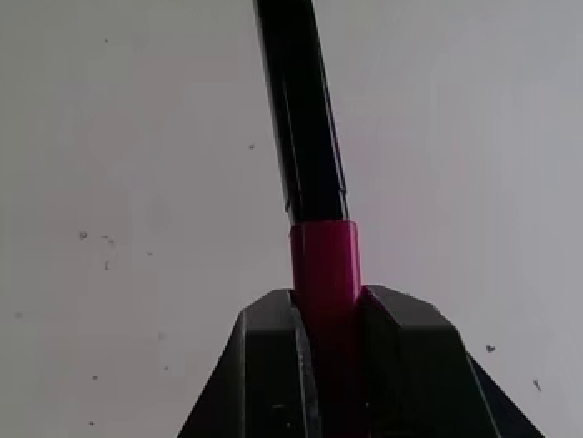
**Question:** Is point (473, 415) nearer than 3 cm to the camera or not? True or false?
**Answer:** false

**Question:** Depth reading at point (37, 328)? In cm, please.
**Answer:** around 16.3 cm

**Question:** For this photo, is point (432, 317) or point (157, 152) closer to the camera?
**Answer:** point (432, 317)

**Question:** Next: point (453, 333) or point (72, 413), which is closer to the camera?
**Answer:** point (453, 333)

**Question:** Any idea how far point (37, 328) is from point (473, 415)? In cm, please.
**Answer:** around 12.7 cm

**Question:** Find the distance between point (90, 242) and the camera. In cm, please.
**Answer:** around 17.9 cm

